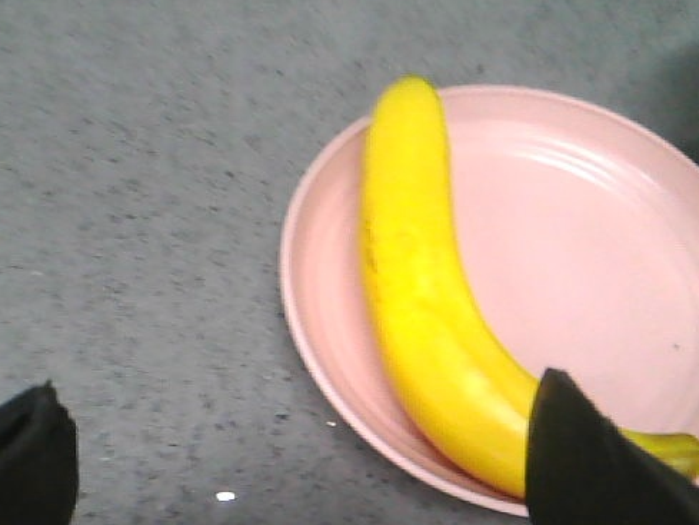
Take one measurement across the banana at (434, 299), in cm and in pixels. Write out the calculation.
Actual size ~ 16.0 cm
Edges: (372, 116), (500, 490)
Apparent size = sqrt((500 - 372)**2 + (490 - 116)**2) = 395 px
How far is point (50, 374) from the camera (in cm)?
27.0
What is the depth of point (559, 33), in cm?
39.2
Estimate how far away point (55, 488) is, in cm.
9.3
